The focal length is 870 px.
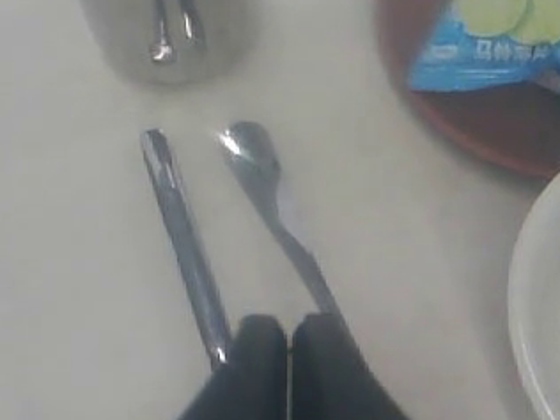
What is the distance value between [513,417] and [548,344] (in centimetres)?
2.7

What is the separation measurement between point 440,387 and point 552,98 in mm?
127

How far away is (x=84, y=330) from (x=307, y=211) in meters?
0.091

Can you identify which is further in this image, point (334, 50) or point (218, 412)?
point (334, 50)

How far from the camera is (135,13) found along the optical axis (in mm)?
302

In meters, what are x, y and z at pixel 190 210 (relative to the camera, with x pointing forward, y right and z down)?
(0.330, -0.034, 0.000)

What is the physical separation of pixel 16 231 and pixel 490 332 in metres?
0.176

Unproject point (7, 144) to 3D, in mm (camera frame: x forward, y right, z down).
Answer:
(345, -107, -26)

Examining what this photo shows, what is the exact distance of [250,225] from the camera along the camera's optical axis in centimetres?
32.6

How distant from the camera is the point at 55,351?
30.8cm

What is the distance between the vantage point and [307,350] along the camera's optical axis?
0.344 feet

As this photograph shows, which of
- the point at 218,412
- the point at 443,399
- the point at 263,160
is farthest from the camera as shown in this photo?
the point at 263,160

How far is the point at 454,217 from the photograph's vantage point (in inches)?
12.85

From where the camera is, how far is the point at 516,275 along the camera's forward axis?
0.262 meters

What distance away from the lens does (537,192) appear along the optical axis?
33.2 cm

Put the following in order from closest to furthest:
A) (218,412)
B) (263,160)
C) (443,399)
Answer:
(218,412) < (443,399) < (263,160)

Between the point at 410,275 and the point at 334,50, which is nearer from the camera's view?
the point at 410,275

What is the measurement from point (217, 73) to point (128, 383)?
0.423 ft

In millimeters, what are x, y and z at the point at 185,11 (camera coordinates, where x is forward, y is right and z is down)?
(307, -34, -71)

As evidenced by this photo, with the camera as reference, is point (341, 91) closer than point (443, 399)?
No

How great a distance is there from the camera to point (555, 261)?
288mm

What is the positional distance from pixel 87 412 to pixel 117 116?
0.382 feet

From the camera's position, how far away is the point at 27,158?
0.342m
